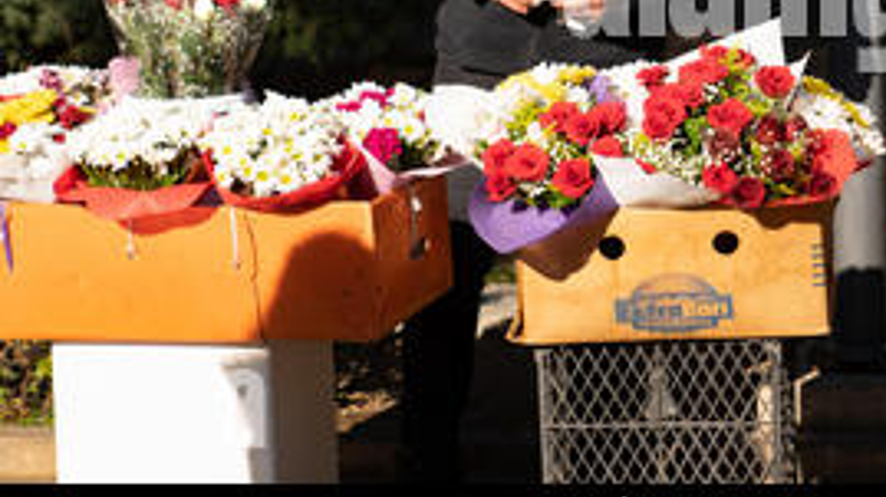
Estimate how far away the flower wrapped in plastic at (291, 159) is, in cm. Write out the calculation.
Edges: (202, 152), (358, 152)
True span ≈ 30.1 cm
Span in the image = 358 − 202 = 156 px
Focal length ≈ 2070 px
Distance = focal length × true span ÷ span in the image = 2070 × 30.1 ÷ 156 = 399.4 cm
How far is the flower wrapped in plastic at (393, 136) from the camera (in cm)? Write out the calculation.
Edges: (367, 81), (414, 178)
True span ≈ 22.5 cm
Span in the image = √((414 − 367)² + (178 − 81)²) = 108 px
Distance = focal length × true span ÷ span in the image = 2070 × 22.5 ÷ 108 = 431.2 cm
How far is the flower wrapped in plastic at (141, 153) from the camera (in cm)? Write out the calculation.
Edges: (54, 187), (209, 188)
True span ≈ 30.5 cm
Span in the image = √((209 − 54)² + (188 − 187)²) = 155 px
Distance = focal length × true span ÷ span in the image = 2070 × 30.5 ÷ 155 = 407.3 cm
